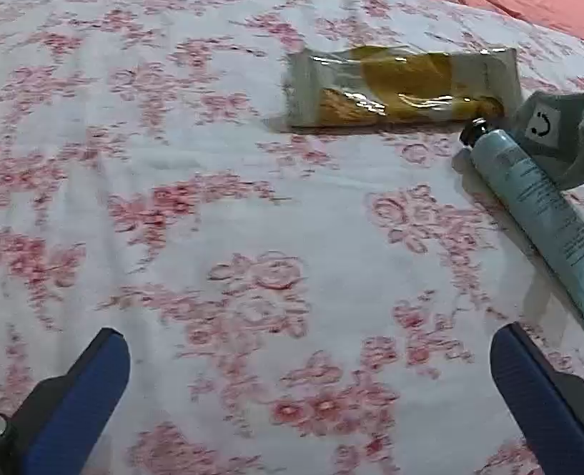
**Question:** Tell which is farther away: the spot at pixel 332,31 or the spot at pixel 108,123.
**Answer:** The spot at pixel 332,31

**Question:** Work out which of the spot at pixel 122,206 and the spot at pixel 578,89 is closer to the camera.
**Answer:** The spot at pixel 122,206

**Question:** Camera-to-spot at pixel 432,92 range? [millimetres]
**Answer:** 223 mm

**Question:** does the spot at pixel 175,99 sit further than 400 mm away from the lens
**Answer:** No

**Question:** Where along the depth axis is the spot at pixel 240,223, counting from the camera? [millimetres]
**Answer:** 173 mm

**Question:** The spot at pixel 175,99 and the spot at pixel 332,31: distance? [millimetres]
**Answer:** 131 mm

